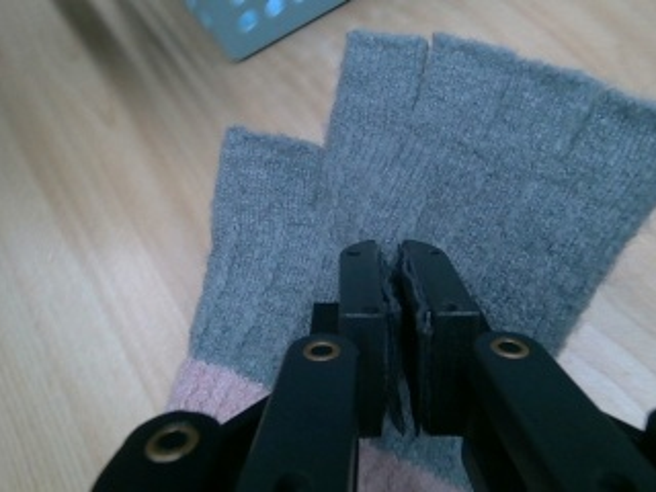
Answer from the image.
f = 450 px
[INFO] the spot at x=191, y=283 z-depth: 191mm.
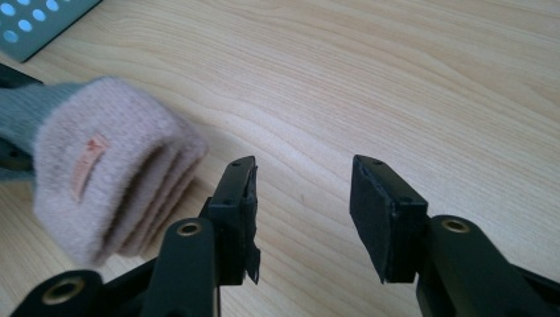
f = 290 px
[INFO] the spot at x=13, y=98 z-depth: 143mm.
